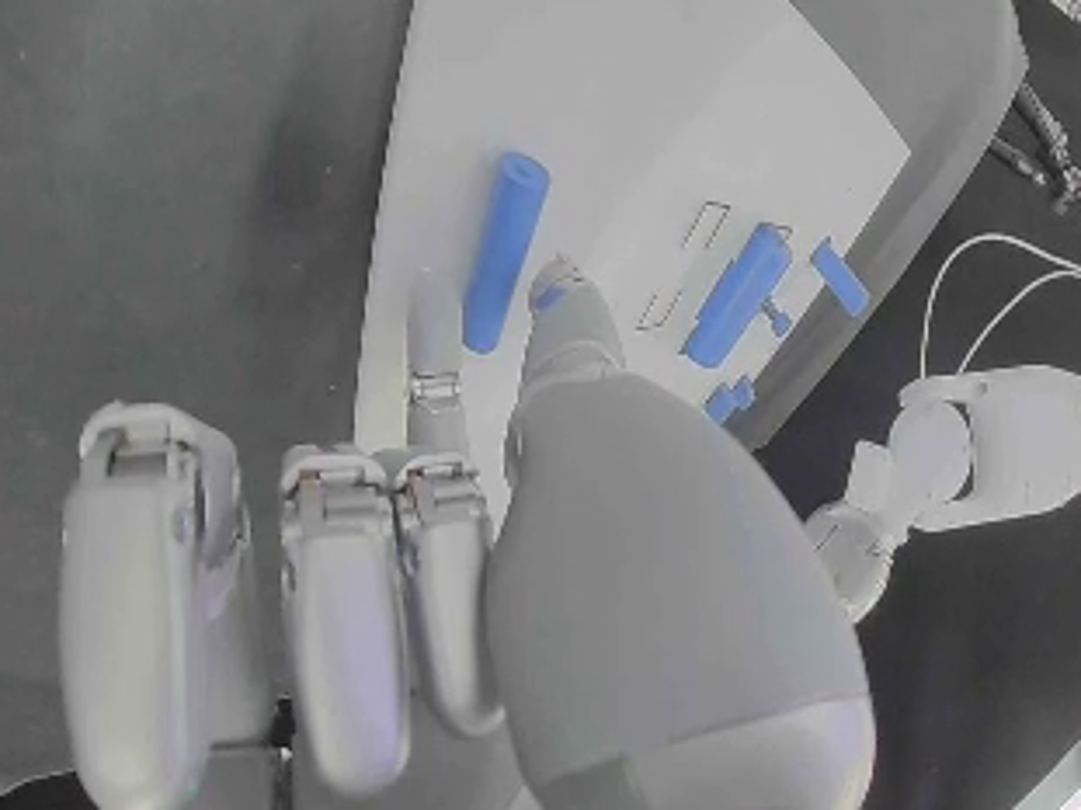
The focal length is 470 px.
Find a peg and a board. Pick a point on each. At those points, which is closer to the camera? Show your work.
Peg: pixel (505, 248), depth ≈ 13.2 cm
Board: pixel (620, 15), depth ≈ 11.2 cm
Depths: 11.2 < 13.2
Closer to the camera: board
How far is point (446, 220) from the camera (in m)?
0.13
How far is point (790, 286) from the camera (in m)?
0.31
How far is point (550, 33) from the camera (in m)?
0.11
